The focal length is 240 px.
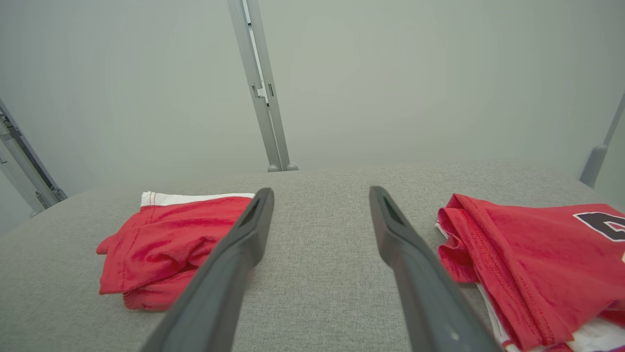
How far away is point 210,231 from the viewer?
10.40 inches

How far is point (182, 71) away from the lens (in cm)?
72.7

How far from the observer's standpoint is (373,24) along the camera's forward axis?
0.606m

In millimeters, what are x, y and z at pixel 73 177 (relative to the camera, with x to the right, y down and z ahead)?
(-1008, 11, 980)

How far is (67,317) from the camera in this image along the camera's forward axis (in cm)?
24.6

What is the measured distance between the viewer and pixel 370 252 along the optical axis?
26.7 cm

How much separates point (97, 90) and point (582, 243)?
46.34 inches

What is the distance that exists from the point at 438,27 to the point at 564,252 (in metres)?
0.588

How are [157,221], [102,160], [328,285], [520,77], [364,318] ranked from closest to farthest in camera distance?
[364,318] → [328,285] → [157,221] → [520,77] → [102,160]

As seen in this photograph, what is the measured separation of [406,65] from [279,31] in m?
0.353

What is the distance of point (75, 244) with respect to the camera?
0.356 m

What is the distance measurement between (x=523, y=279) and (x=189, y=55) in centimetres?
85.9

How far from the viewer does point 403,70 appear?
644 mm

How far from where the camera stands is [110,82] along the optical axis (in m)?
0.769

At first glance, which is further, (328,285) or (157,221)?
(157,221)

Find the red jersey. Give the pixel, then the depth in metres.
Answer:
(537,259), 0.203 metres

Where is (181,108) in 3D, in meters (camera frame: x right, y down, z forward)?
(-0.428, -0.215, 0.784)

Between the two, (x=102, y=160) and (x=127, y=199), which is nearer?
(x=127, y=199)
